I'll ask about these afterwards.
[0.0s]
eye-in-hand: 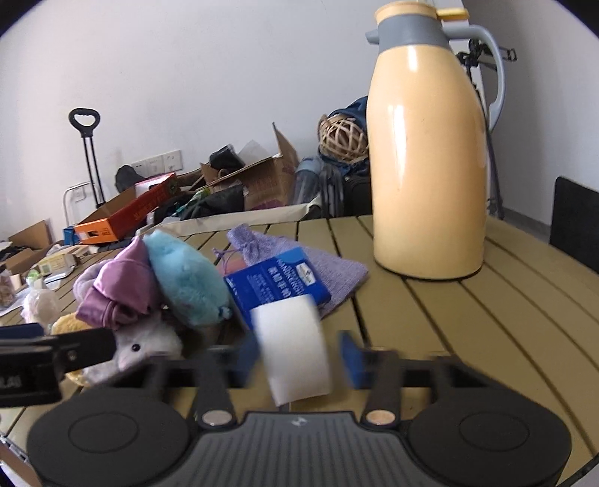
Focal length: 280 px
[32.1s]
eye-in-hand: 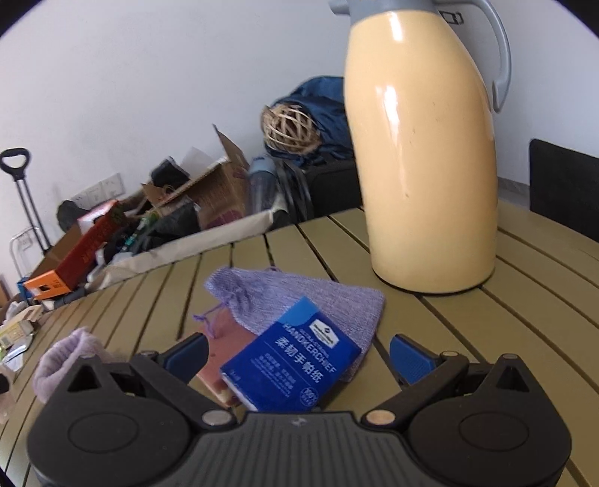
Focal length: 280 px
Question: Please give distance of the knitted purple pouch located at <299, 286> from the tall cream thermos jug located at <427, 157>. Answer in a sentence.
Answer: Measured in 3D, the distance from the knitted purple pouch located at <299, 286> to the tall cream thermos jug located at <427, 157> is 6 inches.

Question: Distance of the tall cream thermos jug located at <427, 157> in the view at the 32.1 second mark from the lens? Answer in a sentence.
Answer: Measured from the camera, the tall cream thermos jug located at <427, 157> in the view at the 32.1 second mark is 7 inches away.

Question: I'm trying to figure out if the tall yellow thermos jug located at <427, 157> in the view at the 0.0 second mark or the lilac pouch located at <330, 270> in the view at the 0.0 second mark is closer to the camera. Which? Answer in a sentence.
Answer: Of the lilac pouch located at <330, 270> in the view at the 0.0 second mark and the tall yellow thermos jug located at <427, 157> in the view at the 0.0 second mark, the one nearer the lens is the tall yellow thermos jug.

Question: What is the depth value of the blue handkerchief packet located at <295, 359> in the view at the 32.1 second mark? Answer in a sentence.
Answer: The blue handkerchief packet located at <295, 359> in the view at the 32.1 second mark sits 6 inches from the camera.

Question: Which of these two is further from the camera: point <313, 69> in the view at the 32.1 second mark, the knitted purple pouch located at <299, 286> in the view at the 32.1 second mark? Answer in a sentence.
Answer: When point <313, 69> in the view at the 32.1 second mark and the knitted purple pouch located at <299, 286> in the view at the 32.1 second mark are compared by camera distance, the farther is point <313, 69> in the view at the 32.1 second mark.

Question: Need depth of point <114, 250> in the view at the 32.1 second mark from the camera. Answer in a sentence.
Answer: The estimated depth of point <114, 250> in the view at the 32.1 second mark from the camera is 23 inches.

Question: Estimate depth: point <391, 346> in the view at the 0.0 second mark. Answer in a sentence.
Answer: The distance between the lens and point <391, 346> in the view at the 0.0 second mark is 8 inches.

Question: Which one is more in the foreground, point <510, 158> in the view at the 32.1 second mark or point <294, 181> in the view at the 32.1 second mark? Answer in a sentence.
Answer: In the depth comparison of point <510, 158> in the view at the 32.1 second mark and point <294, 181> in the view at the 32.1 second mark, the closer one is point <294, 181> in the view at the 32.1 second mark.

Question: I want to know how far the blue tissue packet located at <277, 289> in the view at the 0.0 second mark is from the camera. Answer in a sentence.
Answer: The blue tissue packet located at <277, 289> in the view at the 0.0 second mark sits 9 inches from the camera.

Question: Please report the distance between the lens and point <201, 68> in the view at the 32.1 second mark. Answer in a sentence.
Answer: Point <201, 68> in the view at the 32.1 second mark is at a depth of 31 inches.

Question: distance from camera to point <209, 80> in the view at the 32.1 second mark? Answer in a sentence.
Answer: Point <209, 80> in the view at the 32.1 second mark has a depth from the camera of 32 inches.

